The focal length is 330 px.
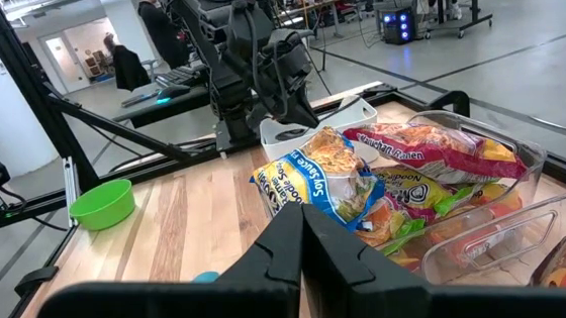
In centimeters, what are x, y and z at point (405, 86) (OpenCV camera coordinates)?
(123.7, -73.4, 335.9)

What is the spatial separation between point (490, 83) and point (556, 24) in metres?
1.767

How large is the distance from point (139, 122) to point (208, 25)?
75.1 cm

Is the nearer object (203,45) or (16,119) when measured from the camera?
(203,45)

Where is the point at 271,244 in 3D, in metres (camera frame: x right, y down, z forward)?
(-0.003, 0.019, 0.073)

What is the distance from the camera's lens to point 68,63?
4.684 m

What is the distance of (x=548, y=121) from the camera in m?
2.164

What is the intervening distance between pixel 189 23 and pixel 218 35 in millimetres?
166

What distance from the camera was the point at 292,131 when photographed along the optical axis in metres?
0.637

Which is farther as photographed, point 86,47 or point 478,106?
point 86,47

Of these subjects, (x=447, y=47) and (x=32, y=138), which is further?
(x=447, y=47)

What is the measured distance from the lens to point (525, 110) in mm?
2355

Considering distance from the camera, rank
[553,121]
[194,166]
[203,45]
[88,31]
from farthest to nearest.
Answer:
[88,31], [553,121], [194,166], [203,45]

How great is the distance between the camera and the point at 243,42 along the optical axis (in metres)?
0.499

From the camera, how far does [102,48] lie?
4.801 metres

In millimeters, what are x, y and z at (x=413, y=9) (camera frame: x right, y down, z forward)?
(1895, -2170, 4823)

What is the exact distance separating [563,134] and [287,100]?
2.197 metres

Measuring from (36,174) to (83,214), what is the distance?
3901mm

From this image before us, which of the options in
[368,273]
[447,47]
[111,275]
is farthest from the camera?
[447,47]

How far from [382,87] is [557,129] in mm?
1891

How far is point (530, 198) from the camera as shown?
34.8 centimetres

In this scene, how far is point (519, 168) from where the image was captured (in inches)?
12.33

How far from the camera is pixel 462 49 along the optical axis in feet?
12.751
